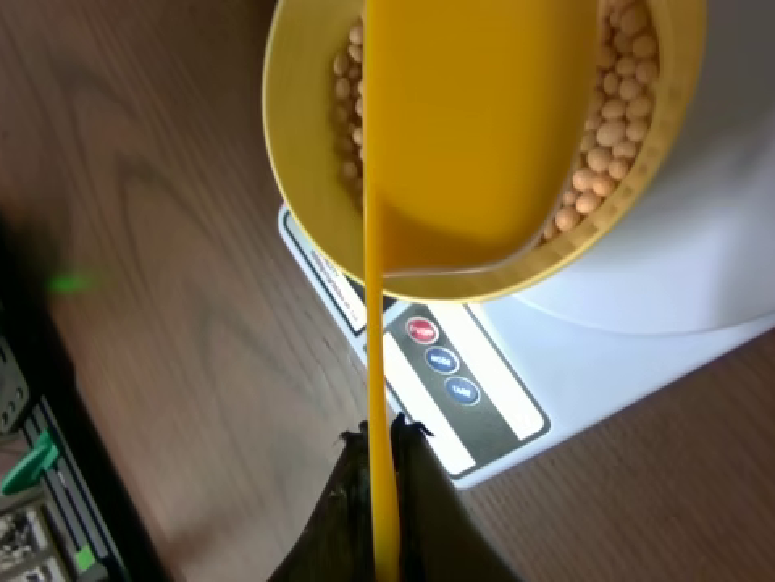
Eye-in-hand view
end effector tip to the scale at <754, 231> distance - 4.8 in.
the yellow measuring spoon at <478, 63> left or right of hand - Right.
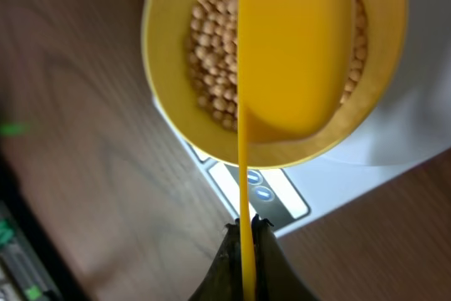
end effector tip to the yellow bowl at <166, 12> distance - 4.9 in.
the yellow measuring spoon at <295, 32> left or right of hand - Right.
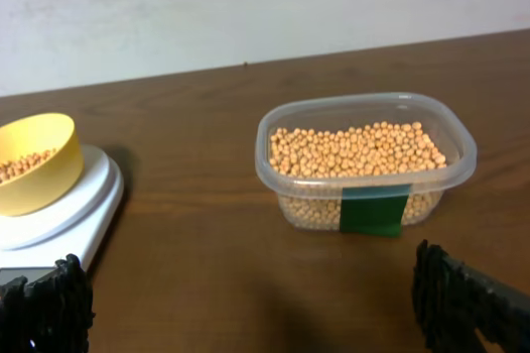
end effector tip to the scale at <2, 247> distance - 11.6 in.
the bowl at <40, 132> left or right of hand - Left.
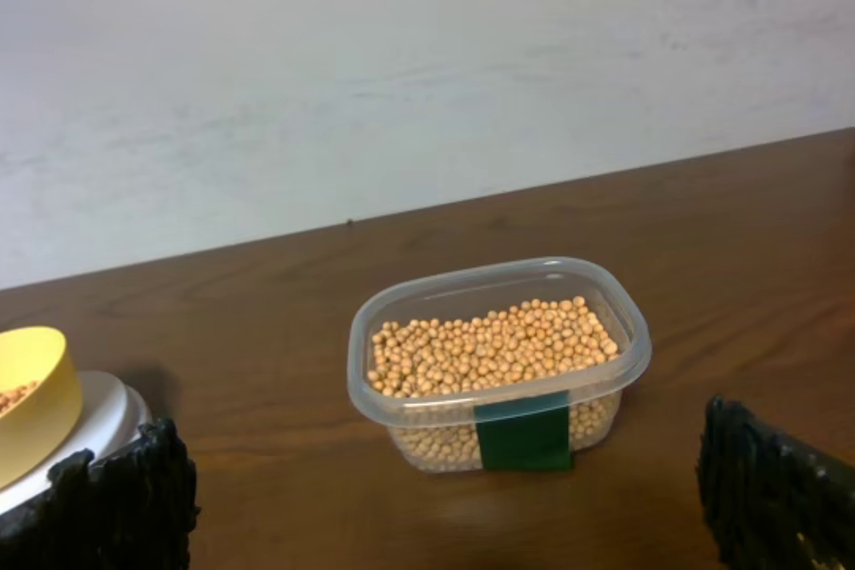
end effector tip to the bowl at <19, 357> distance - 14.6 in.
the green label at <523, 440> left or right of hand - Right.
